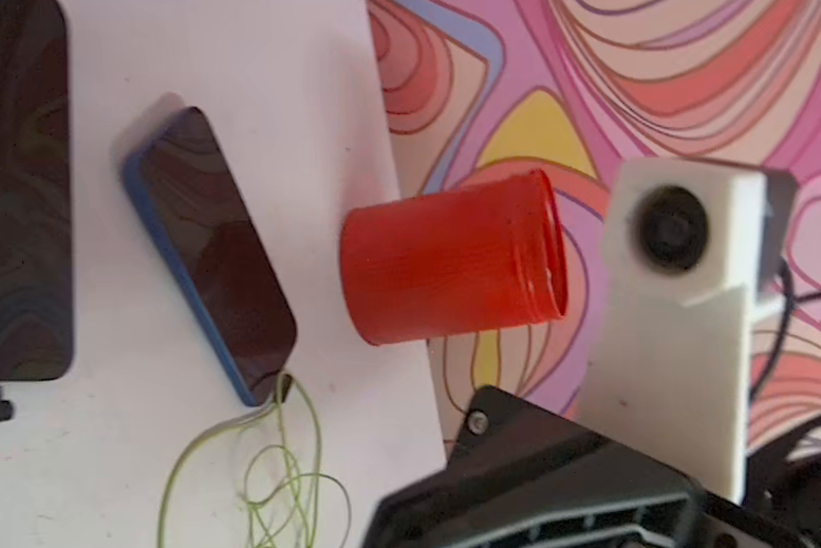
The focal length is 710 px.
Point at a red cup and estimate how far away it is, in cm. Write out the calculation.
Position in the image: (447, 266)
Edge pixels: (440, 193), (470, 332)
Apparent size = √((470 - 440)² + (332 - 193)²) = 142 px
True size ≈ 9.7 cm
Distance = focal length · true size / apparent size = 710 · 9.7 / 142 = 48.5 cm
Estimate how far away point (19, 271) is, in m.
0.263
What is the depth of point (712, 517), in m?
0.183
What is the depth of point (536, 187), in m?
0.493
